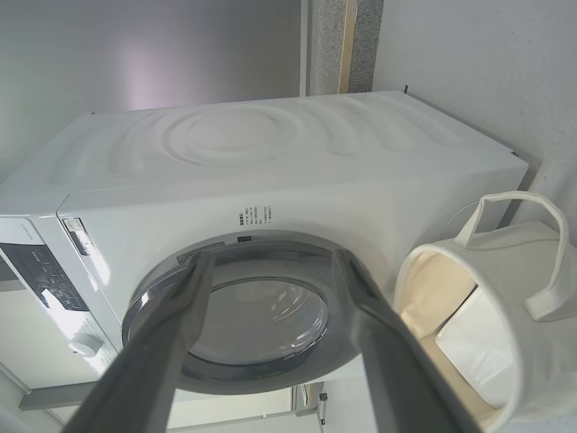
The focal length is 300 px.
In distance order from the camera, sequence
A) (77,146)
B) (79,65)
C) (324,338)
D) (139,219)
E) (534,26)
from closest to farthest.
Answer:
(139,219) → (534,26) → (77,146) → (324,338) → (79,65)

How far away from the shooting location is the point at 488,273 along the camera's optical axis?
36.5cm

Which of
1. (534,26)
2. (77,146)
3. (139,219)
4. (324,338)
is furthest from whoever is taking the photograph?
(324,338)

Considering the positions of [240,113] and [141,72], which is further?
[141,72]

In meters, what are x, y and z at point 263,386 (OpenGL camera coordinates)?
(-0.058, -0.388, -0.671)

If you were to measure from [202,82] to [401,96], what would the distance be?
765 mm

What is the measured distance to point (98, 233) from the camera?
1.318 ft

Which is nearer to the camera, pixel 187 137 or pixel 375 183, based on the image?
pixel 375 183

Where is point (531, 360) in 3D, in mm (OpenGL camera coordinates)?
(251, -149, -308)

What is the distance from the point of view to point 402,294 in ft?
1.865

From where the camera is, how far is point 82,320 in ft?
1.662

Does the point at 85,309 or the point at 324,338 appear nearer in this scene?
the point at 85,309

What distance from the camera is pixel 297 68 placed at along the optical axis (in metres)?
1.195

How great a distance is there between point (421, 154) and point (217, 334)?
1.789ft

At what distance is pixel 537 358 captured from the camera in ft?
1.013

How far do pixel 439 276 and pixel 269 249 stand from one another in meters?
0.324

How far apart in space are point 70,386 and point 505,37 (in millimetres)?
2687

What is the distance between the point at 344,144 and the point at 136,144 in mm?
384

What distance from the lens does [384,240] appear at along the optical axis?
50.9 centimetres

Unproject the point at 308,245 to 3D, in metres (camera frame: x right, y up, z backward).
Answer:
(0.028, -0.043, -0.438)

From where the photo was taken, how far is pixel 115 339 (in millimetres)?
546

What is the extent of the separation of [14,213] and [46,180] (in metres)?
0.087

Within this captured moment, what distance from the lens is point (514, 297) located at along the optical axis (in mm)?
339
